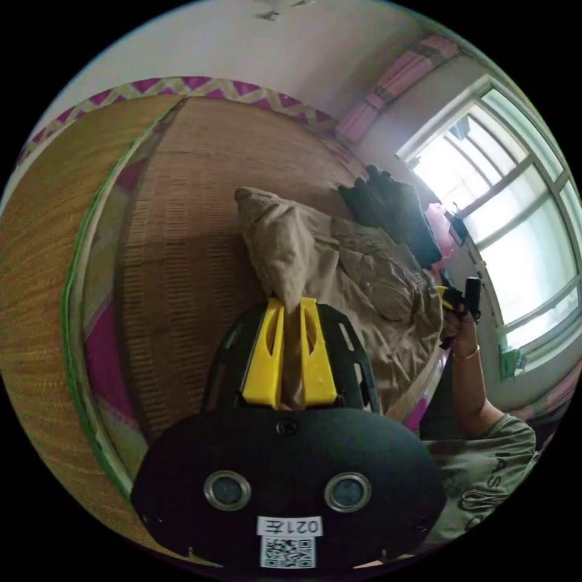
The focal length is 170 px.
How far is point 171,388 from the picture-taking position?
96 mm

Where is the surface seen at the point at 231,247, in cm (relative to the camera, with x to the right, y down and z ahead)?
(-6.9, -5.3, 17.2)

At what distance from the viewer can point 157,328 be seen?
10.8cm

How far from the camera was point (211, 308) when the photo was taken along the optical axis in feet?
0.455

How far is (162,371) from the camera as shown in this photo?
0.322ft

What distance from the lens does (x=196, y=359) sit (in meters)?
0.115

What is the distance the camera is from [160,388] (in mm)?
92

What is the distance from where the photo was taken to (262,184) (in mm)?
253

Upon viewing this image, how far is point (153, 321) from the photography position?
0.108m

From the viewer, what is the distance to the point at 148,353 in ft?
0.319
